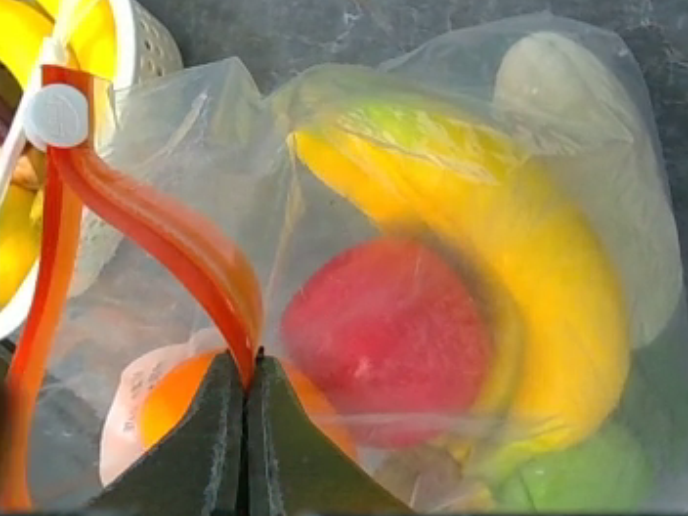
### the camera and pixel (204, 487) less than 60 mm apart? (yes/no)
no

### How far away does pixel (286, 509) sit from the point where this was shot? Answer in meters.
Depth: 0.077 m.

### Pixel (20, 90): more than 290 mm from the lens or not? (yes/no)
yes

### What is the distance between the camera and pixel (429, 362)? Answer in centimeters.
Approximately 25.8 cm.

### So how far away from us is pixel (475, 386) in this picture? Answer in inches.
Estimated at 10.2 in.

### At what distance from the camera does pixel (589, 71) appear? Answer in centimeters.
32.8 cm, roughly.

